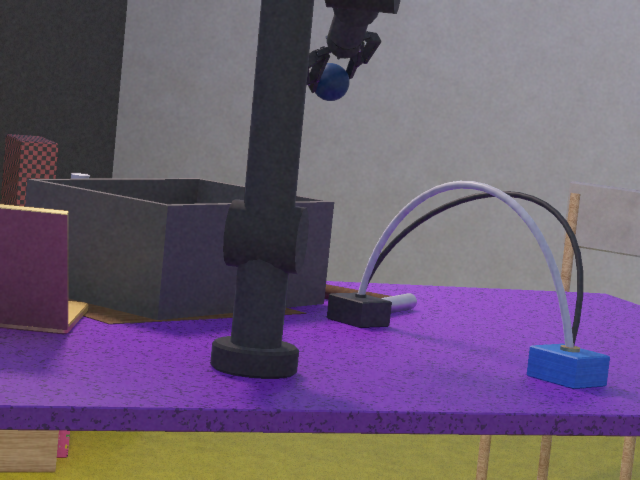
the ball width estimate: 0.04 m
